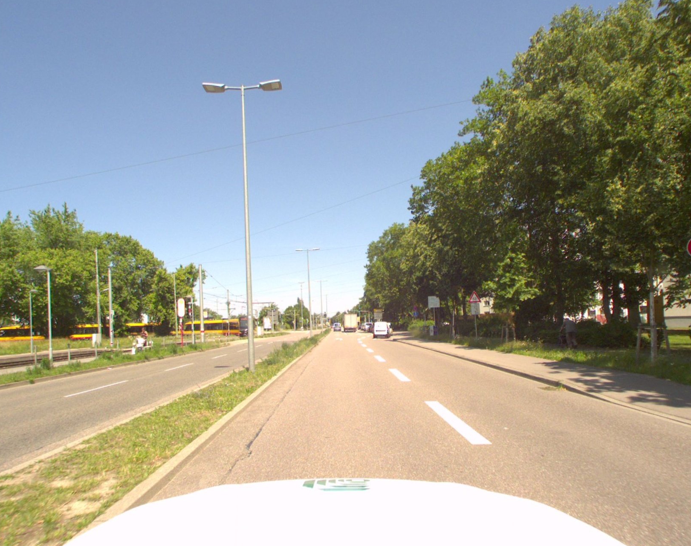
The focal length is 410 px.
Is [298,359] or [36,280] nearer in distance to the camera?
[298,359]

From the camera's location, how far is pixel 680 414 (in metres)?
6.67

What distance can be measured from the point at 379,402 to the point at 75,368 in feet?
46.3

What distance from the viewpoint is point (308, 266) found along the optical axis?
39.9 m

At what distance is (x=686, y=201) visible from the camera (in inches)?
549

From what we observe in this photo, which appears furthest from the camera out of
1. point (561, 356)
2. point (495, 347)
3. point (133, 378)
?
point (495, 347)

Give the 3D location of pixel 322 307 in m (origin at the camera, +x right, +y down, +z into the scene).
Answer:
(-3.97, 5.78, 67.25)

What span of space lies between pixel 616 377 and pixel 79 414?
12.1 metres

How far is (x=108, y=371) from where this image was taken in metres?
16.7

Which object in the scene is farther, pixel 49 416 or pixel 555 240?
pixel 555 240

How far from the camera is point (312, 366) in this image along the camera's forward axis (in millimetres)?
15266

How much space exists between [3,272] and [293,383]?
61.7m

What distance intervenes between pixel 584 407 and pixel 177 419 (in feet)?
23.5

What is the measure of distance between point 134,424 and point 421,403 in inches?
198

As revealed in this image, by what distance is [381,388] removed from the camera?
9.72 meters

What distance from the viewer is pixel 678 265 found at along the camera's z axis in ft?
38.1

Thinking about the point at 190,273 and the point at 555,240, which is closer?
the point at 555,240

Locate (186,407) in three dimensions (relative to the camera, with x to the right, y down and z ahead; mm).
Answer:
(-2892, 2411, 7185)

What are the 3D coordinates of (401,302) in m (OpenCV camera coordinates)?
(10.54, 5.73, 79.76)

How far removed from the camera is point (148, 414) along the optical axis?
6731 mm

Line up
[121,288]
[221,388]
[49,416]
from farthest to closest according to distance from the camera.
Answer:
1. [121,288]
2. [221,388]
3. [49,416]

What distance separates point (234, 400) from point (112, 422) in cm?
208

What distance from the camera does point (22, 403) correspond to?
9340mm
